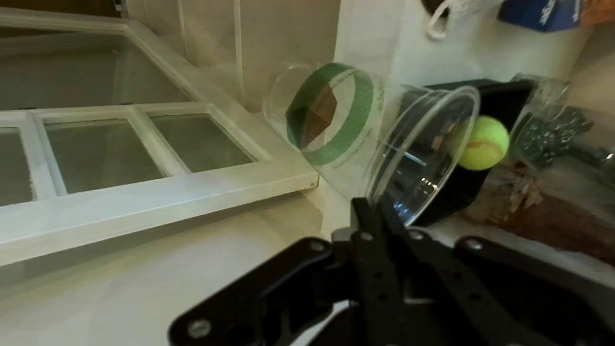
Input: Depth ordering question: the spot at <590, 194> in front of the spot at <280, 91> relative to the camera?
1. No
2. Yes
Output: 1
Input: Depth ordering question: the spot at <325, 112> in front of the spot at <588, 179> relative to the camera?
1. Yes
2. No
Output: 1
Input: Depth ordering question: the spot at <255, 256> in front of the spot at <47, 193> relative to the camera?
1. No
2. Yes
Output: 1
